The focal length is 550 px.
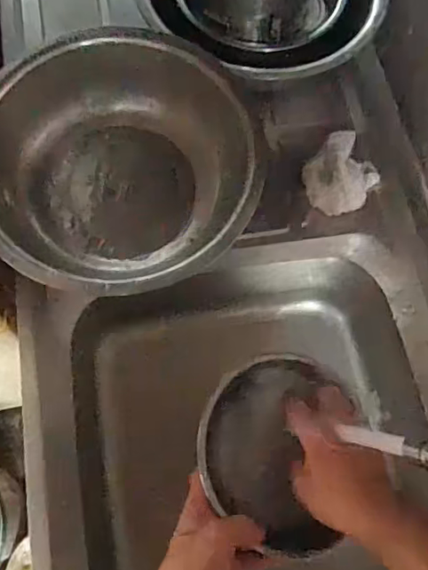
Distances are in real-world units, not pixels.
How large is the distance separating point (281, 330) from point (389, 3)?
19.30 inches

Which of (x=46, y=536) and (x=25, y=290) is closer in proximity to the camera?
(x=46, y=536)

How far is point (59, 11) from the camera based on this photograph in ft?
2.680

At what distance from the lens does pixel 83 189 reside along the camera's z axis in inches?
27.64

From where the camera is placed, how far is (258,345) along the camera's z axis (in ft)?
2.845

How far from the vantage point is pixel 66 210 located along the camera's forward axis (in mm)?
694

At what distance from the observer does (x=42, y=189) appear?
0.671 m

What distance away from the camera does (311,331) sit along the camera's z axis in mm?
846

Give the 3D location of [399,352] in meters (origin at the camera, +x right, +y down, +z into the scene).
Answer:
(0.231, 0.084, 0.700)

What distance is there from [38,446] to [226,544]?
0.245 metres

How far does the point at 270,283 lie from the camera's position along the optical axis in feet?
2.723

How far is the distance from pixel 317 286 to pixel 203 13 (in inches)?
16.28

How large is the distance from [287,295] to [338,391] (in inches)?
11.43

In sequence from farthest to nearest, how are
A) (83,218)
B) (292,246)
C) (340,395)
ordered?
(292,246)
(83,218)
(340,395)

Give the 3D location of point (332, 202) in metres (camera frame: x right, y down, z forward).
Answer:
(0.149, -0.104, 0.696)

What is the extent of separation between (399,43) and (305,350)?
18.04 inches

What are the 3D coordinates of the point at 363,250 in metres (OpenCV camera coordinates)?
(0.196, -0.046, 0.728)

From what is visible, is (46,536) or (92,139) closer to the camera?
(46,536)

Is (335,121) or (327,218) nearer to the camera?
(327,218)

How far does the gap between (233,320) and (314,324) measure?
12.3 cm

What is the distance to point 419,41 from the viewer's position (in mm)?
700

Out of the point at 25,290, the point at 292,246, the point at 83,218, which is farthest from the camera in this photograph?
the point at 292,246

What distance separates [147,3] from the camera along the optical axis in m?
0.694
